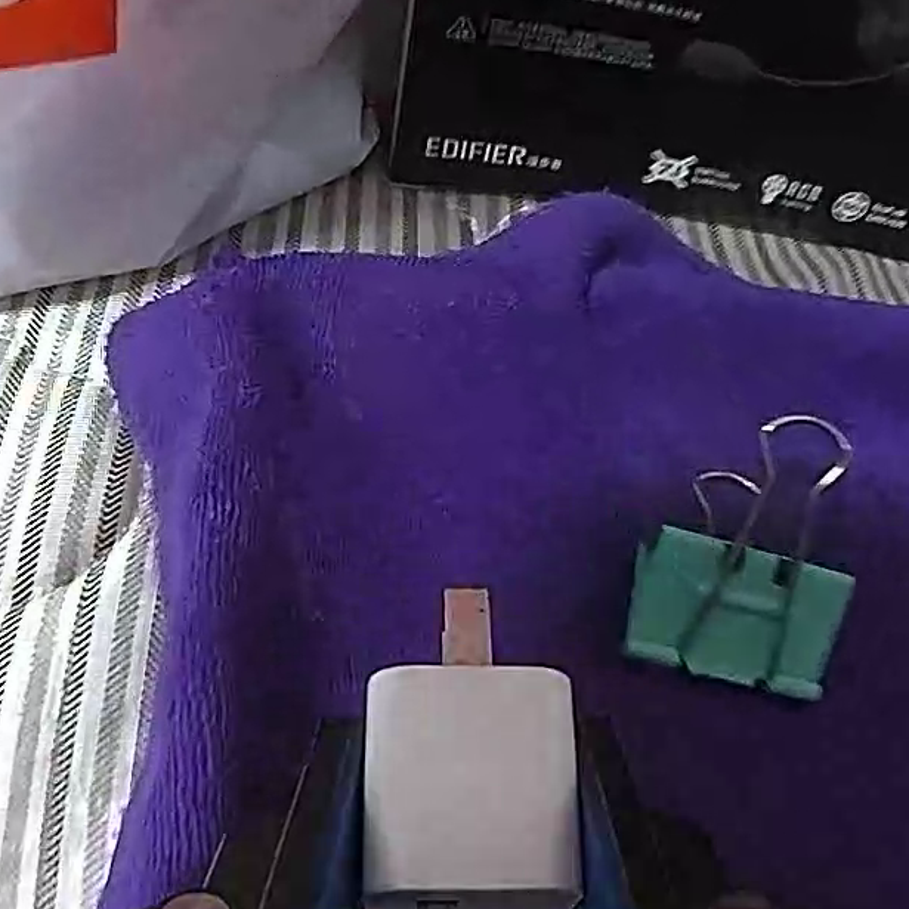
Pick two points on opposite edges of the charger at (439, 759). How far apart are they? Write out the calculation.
Actual size ≈ 2.4 cm
Edge pixels: (365, 761), (575, 758)
Size in the image = √((575 - 365)² + (761 - 758)²) = 210 px
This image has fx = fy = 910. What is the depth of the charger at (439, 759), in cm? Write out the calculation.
Depth = focal length × actual size / size in the image = 910 × 2.4 / 210 = 10.4 cm
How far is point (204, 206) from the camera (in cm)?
20.8
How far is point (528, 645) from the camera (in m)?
0.171
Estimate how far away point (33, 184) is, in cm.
16.3
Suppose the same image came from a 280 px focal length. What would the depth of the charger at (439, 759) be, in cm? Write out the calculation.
Depth = focal length × actual size / size in the image = 280 × 2.4 / 210 = 3.2 cm
